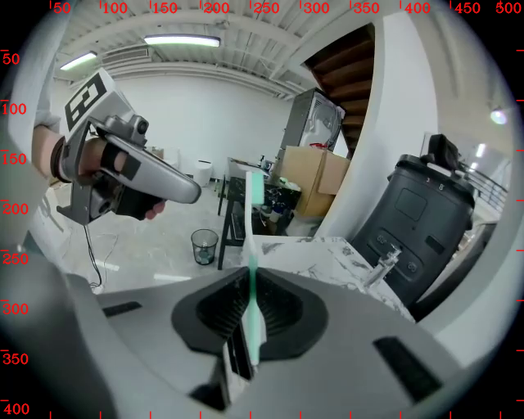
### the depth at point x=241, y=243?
0.93 m

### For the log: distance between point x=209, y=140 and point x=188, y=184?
3.01 m

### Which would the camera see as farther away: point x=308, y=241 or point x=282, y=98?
point x=282, y=98

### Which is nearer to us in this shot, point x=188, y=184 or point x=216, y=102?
point x=188, y=184

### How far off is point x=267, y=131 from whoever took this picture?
2.69 m

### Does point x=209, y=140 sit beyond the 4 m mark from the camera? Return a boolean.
false

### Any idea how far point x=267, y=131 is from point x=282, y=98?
0.92 m

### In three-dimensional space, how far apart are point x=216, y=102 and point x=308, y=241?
3.18 m

